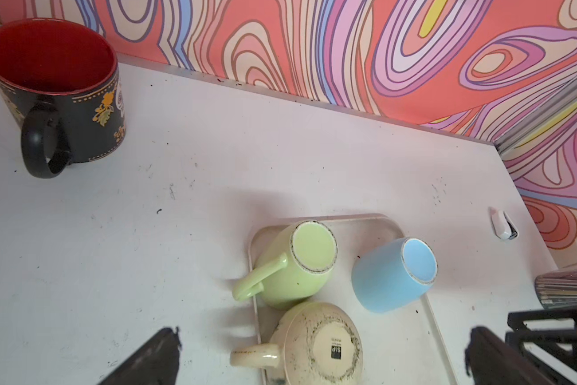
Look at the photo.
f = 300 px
1. Suppose the picture is drawn on a screen starting at its top row. Which shows up first, the blue mug at column 395, row 273 or the beige mug at column 309, row 358? Return JSON.
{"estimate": "the blue mug"}
2. In a right-to-left scan of the image, is the blue mug at column 395, row 273 met before or after the midpoint? Return JSON.
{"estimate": "before"}
